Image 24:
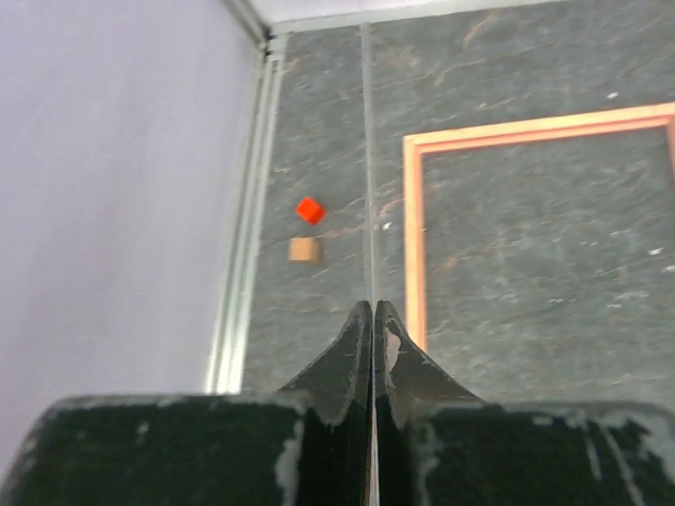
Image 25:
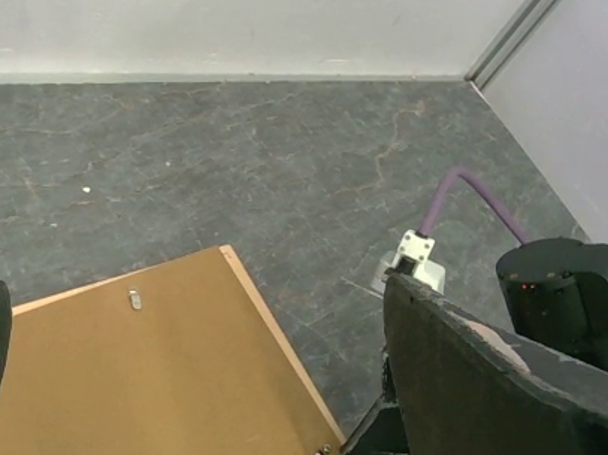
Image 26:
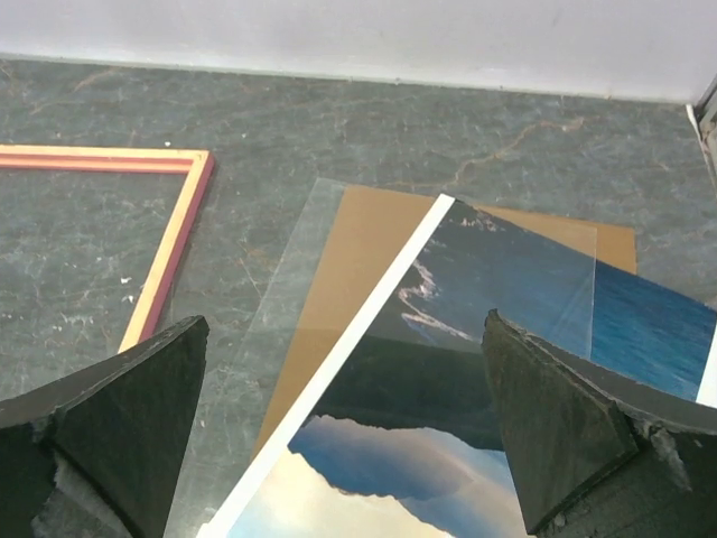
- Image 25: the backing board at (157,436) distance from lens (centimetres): 48.9
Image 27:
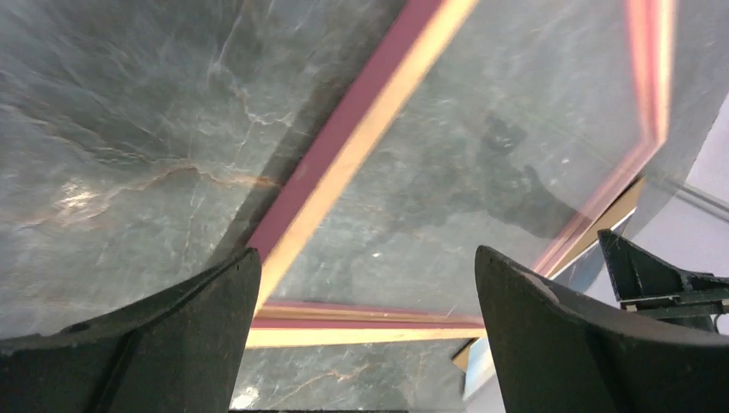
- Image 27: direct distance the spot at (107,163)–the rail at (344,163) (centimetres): 9.7
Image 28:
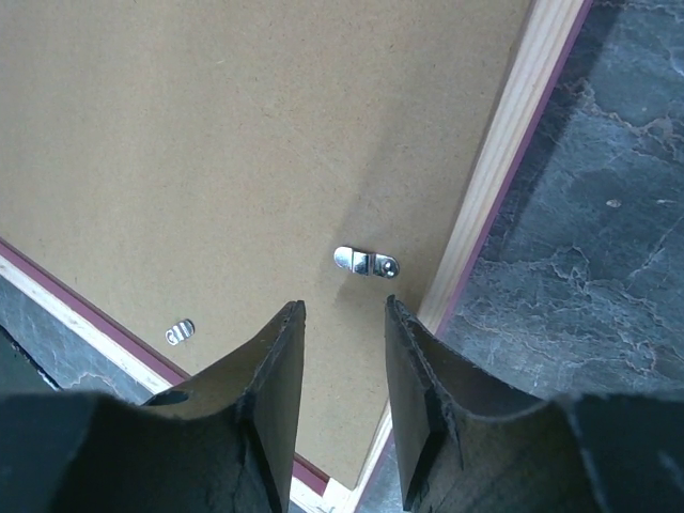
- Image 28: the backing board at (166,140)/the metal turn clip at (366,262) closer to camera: metal turn clip
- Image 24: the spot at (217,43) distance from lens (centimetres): 68.2
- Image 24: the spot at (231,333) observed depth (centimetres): 63.6
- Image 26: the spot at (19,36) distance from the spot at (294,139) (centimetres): 50.7
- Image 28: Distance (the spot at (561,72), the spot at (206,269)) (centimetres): 15.0
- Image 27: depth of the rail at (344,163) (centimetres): 18.5
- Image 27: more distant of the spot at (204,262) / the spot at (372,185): spot at (372,185)
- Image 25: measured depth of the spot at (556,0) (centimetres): 94.3
